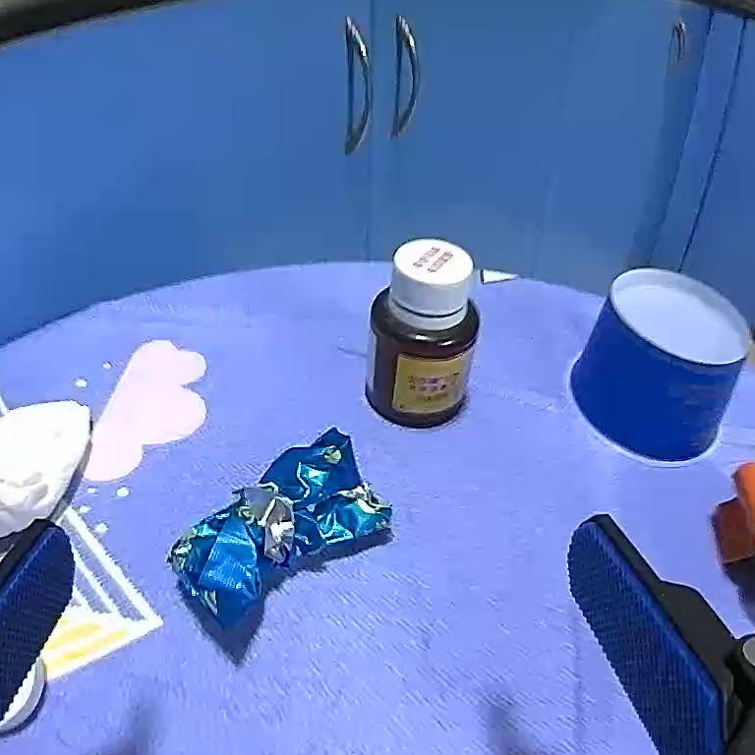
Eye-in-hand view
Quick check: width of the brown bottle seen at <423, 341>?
Probably around 4.2 centimeters.

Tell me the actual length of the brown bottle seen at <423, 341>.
Around 7.7 centimeters long.

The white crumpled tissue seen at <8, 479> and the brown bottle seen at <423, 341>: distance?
~16.0 centimeters

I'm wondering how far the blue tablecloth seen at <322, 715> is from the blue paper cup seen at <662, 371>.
Straight line: 17.7 centimeters.

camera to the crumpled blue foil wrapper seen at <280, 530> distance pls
18.4 centimeters from the camera.

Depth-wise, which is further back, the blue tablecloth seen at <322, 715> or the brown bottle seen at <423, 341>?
The brown bottle, it's more distant.

